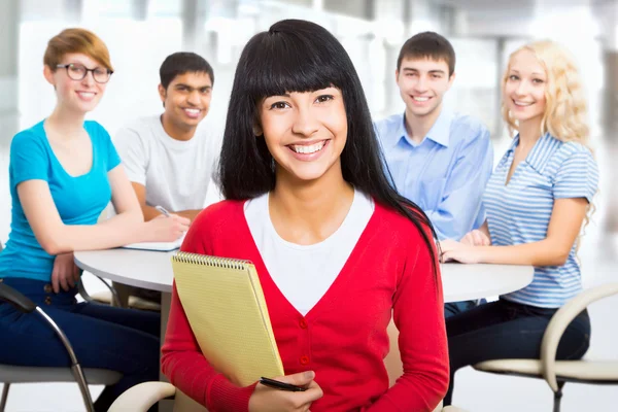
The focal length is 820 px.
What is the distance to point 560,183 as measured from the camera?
2.45 meters

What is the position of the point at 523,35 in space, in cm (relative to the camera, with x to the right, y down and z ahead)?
(242, -192, 928)

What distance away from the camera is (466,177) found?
3.14m

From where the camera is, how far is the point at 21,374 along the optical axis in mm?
2285

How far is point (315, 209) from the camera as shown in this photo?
1.56 meters

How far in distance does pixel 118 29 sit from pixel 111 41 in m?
0.14

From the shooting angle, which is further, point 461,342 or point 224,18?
point 224,18

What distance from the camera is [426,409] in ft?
4.77

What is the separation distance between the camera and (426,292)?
149cm

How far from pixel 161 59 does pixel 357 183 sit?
659 cm

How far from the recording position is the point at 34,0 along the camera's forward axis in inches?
300

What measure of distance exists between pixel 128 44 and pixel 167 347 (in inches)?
258

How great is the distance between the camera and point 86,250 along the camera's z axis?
98.9 inches

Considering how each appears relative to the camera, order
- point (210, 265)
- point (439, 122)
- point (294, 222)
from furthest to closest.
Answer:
point (439, 122) > point (294, 222) > point (210, 265)

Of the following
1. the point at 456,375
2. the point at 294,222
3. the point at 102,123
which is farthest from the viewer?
the point at 102,123

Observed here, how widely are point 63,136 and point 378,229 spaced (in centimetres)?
147

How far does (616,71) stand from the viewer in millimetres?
9180

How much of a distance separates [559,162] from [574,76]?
333 mm

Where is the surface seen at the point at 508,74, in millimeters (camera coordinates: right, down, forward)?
(666, -439, 2756)

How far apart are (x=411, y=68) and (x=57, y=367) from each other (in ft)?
5.73

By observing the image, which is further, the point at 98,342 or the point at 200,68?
the point at 200,68

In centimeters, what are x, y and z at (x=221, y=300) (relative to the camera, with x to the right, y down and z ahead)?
(-14, 15, 132)

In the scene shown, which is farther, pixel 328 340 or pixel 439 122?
pixel 439 122
